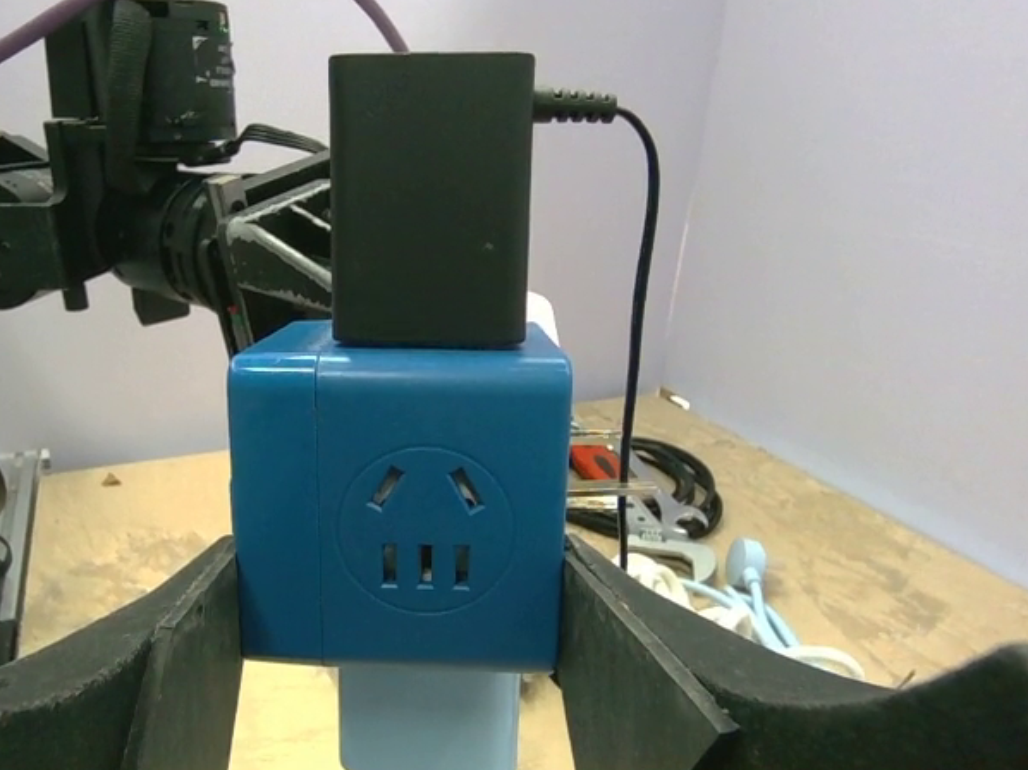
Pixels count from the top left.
- the blue cube socket physical width: 5.1 cm
